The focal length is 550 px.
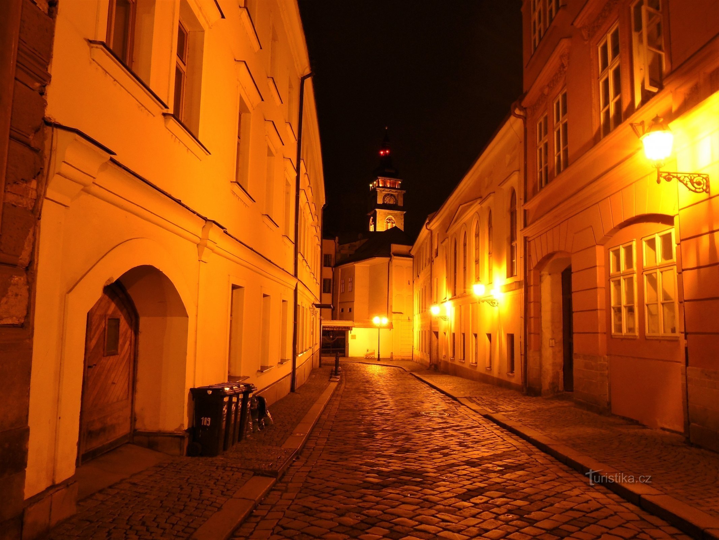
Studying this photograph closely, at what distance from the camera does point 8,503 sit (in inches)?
156

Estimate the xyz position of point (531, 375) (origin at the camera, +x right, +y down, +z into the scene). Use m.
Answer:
(4.93, 3.03, 15.79)

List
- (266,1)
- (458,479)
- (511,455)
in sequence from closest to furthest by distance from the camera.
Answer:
(458,479) → (511,455) → (266,1)

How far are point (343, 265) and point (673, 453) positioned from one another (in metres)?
48.1

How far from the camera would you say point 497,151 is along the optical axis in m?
20.3

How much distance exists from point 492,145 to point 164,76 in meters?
15.4

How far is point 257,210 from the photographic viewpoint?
39.6ft

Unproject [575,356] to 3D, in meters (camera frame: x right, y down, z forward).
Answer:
(4.95, 1.99, 12.59)

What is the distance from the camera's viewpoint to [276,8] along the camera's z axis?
14266 millimetres

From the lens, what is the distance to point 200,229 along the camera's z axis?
26.4 feet

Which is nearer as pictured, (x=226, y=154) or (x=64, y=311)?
(x=64, y=311)

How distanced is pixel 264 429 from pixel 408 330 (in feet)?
128

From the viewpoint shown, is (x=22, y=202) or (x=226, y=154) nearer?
(x=22, y=202)

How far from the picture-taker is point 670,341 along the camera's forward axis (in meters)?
9.10

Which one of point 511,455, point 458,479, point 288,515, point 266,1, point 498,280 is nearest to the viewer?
point 288,515

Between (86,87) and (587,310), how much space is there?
10.6 m

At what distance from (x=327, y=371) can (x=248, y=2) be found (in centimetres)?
2054

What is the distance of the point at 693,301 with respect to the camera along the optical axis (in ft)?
26.6

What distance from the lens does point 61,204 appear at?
4539mm

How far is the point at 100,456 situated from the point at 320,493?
8.51 ft

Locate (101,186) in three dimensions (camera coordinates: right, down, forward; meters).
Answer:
(-2.40, -0.78, 5.13)

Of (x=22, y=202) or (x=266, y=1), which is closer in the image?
(x=22, y=202)

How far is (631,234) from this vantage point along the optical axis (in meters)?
10.5
